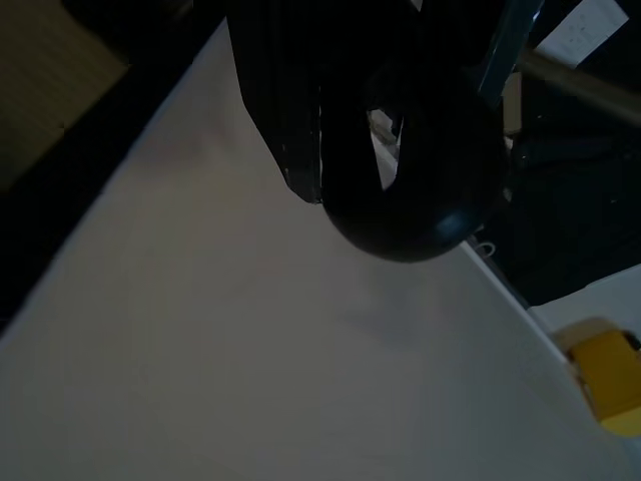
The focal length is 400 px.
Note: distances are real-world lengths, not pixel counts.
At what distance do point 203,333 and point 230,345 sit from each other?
20 millimetres

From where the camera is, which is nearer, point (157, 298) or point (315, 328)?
point (157, 298)

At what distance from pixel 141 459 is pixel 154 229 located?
0.13 metres

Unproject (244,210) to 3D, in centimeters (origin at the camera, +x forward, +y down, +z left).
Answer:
(33.2, -2.9, 6.5)

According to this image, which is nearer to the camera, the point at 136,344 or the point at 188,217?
the point at 136,344

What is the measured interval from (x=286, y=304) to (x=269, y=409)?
0.285ft

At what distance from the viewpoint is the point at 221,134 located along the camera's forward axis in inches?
14.22

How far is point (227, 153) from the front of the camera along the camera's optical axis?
0.35 m

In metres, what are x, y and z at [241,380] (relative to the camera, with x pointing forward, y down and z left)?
(0.241, 0.081, 0.049)

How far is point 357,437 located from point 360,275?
17.6 cm

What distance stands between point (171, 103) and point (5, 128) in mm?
760

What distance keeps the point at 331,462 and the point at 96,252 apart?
0.20 metres

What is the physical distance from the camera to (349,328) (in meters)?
0.36

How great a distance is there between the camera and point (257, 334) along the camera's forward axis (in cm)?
27.1

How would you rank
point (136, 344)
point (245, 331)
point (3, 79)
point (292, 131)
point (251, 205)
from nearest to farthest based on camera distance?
point (292, 131) → point (136, 344) → point (245, 331) → point (251, 205) → point (3, 79)

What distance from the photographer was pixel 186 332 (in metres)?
0.23

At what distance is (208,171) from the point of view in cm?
32.1

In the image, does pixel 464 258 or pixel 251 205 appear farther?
pixel 464 258

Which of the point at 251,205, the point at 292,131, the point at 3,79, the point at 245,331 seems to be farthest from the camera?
the point at 3,79

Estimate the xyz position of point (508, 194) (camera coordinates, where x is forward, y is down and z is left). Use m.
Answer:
(0.877, -0.113, -0.407)

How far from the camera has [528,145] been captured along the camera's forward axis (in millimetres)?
800

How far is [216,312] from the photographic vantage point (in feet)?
0.83

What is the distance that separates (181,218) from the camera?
0.27 m
